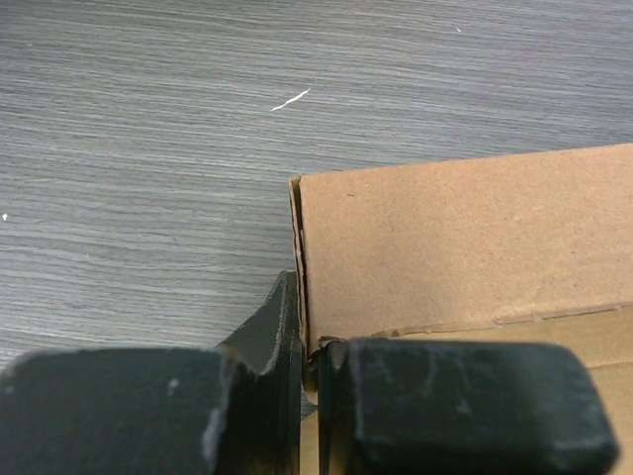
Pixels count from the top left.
Give me the range from the camera to the spot at (249, 277). Measure in m. Round it. Leave out the unit.

0.19

Give me the range from the camera to the spot at (135, 176). Measure in m. Round it. Leave out the unit.

0.20

Give me the range from the camera to the spot at (7, 286). Measure in m. Round it. Leave out the unit.

0.18

